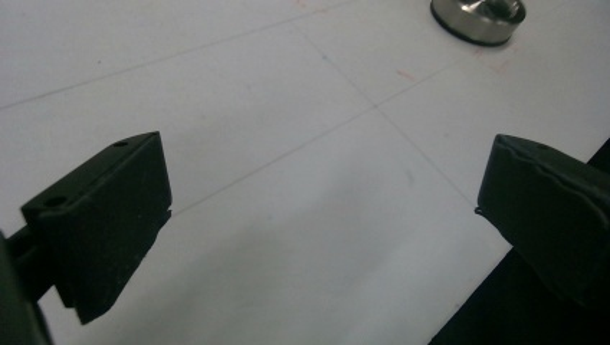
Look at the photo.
<question>What's the 3D distance point (455, 53) to the lid located at (478, 16)? No need to be exact.</question>
<answer>0.03 m</answer>
<question>distance from camera to point (567, 132)? No need to be exact.</question>
<answer>0.22 m</answer>
<question>If I'm looking through this camera, how far away is point (469, 22)? No need to be exact.</question>
<answer>0.24 m</answer>
<question>Depth comparison between point (429, 308) and the lid located at (478, 16): which is farther?</question>
<answer>the lid located at (478, 16)</answer>
<question>How far away does point (494, 107) sit from the point where this was shot? No need to be exact.</question>
<answer>0.22 m</answer>
<question>Work out how far point (153, 104) is from the camera's viewpoint. No need to be exact.</question>
<answer>0.16 m</answer>
<question>Which one is more distant from the lens: point (579, 201) or point (455, 53)?</question>
<answer>point (455, 53)</answer>
